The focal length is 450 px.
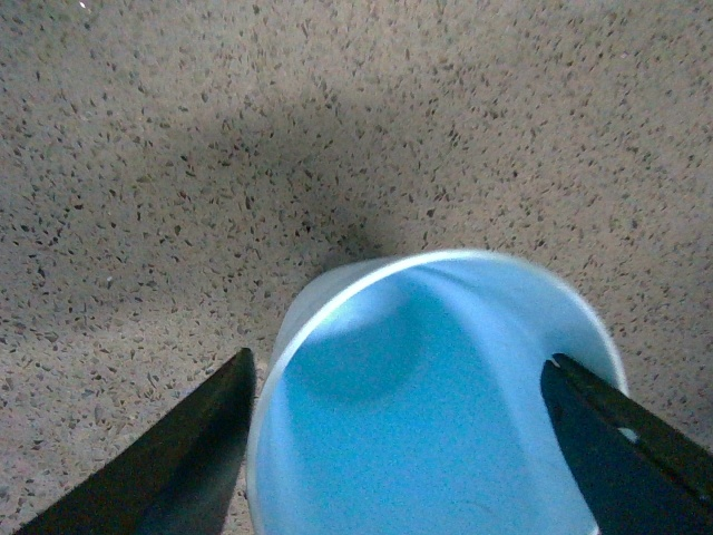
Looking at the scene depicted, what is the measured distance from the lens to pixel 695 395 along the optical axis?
19.3 cm

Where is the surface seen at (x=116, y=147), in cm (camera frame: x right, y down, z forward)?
(-8.0, -4.2, 14.7)

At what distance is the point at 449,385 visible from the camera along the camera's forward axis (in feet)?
0.480

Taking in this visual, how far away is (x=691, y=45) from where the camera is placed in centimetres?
18.2

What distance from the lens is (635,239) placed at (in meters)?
0.183

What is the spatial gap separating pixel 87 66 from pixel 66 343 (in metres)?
0.092

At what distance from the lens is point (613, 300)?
0.183m

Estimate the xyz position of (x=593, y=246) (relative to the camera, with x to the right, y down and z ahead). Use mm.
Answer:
(96, -11, 180)

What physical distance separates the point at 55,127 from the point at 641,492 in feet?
0.594

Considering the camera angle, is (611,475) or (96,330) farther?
(96,330)

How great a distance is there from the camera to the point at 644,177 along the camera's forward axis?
18.2cm

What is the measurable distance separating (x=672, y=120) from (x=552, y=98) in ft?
0.182

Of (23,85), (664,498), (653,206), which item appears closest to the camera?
(664,498)

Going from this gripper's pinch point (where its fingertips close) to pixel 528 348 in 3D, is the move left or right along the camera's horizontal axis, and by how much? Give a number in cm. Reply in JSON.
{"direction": "right", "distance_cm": 3.5}

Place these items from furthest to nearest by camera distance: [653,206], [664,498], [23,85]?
[653,206] → [23,85] → [664,498]

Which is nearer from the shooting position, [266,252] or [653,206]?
[266,252]

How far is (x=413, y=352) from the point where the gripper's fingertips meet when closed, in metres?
0.064

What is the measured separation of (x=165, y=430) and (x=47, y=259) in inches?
4.15

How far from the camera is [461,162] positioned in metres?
0.168

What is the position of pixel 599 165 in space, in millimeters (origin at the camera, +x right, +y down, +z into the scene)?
(98, -44, 178)

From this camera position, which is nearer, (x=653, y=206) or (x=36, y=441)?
(x=36, y=441)

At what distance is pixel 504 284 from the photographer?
0.334 feet

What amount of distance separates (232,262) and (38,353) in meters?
0.070

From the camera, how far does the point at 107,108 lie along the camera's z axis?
0.477 ft

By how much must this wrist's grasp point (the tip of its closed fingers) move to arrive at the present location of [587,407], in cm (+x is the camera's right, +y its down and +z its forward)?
(3.5, 0.4, -1.8)

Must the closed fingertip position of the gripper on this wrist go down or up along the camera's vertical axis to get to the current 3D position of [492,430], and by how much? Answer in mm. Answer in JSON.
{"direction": "down", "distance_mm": 22}
